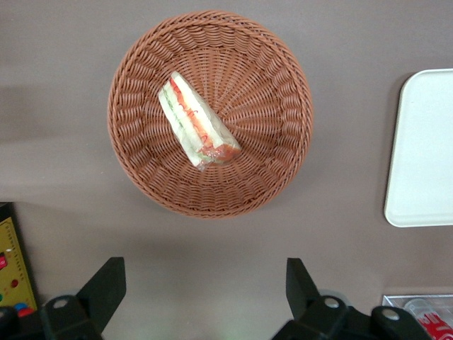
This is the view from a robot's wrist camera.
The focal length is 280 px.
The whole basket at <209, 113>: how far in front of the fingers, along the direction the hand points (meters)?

Roughly 0.200 meters ahead of the tips.

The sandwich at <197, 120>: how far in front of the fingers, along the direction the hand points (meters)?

Roughly 0.195 meters ahead of the tips.

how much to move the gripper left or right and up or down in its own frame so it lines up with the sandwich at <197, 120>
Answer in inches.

You'd move 1.0 inches left and 3.4 inches up.

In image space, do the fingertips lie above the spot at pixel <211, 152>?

No.

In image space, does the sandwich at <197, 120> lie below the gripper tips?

No.

